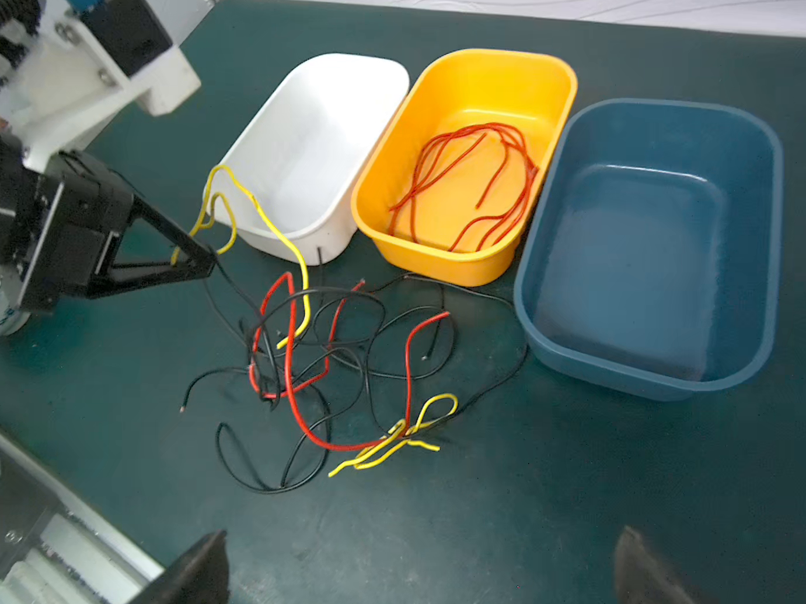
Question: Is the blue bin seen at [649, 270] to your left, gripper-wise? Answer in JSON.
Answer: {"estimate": false}

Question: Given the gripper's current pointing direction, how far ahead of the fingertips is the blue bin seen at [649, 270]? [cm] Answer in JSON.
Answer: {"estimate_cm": 27.0}

